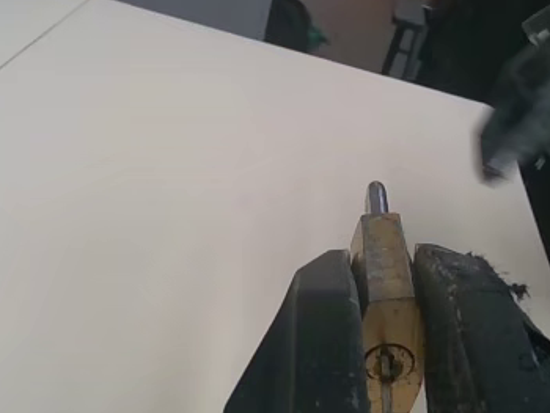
What's the range from the camera to the point at (415, 19)?
102.0 cm.
What's the depth to the brass padlock located at (387, 303)?
8.8 cm.
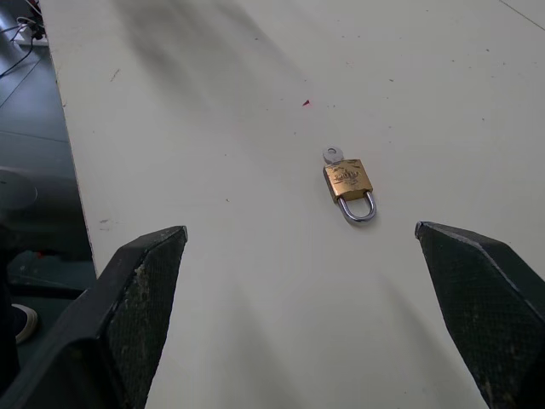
What's the range from the camera to the key located at (331, 153)?
21.7 cm.
What's the depth to the point at (276, 97)?
24.5 cm.
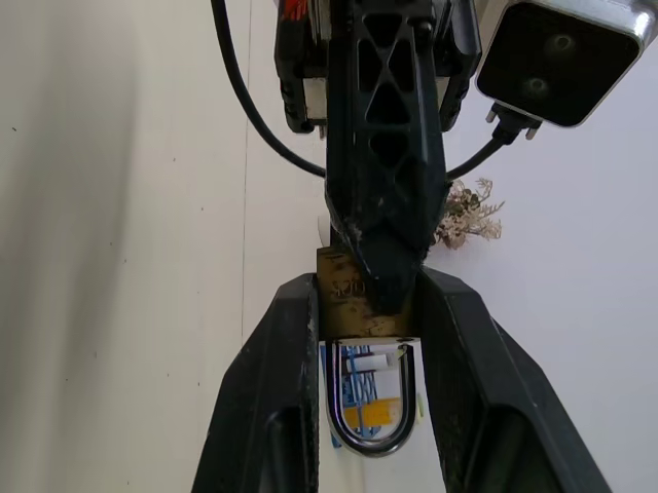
What's the range from the camera to the point at (83, 144)?
22.6 cm.
What's the depth to the brass padlock located at (355, 298)?
9.2 cm.
